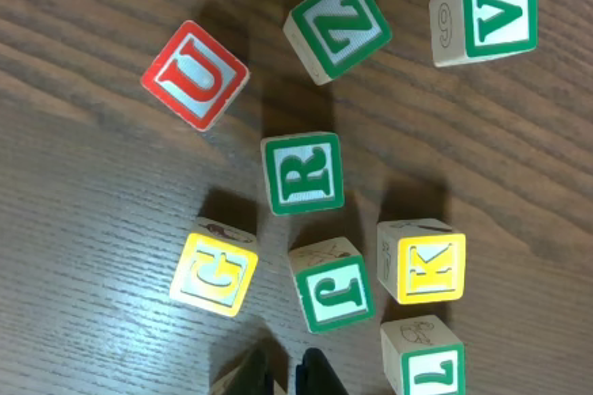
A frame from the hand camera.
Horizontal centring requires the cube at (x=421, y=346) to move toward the left.
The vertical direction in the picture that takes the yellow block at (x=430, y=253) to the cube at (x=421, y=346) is down.
